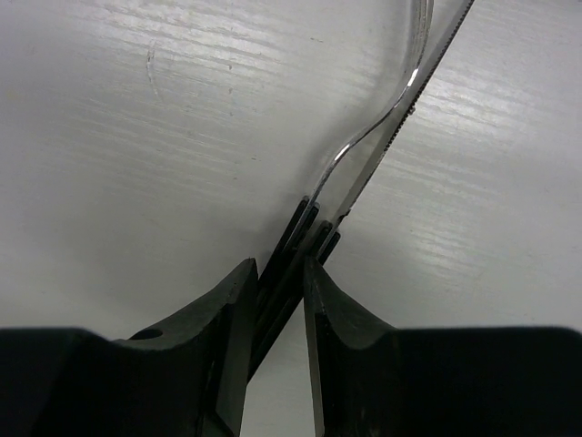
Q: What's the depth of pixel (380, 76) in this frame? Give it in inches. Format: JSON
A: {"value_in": 5.5}
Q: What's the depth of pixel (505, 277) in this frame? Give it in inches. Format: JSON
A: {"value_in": 6.6}
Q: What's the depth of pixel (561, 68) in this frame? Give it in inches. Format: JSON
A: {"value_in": 5.6}
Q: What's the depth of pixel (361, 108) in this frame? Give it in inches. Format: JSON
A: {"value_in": 5.7}
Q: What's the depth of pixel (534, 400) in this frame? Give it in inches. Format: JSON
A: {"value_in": 1.2}
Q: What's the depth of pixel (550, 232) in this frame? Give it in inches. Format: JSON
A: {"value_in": 6.4}
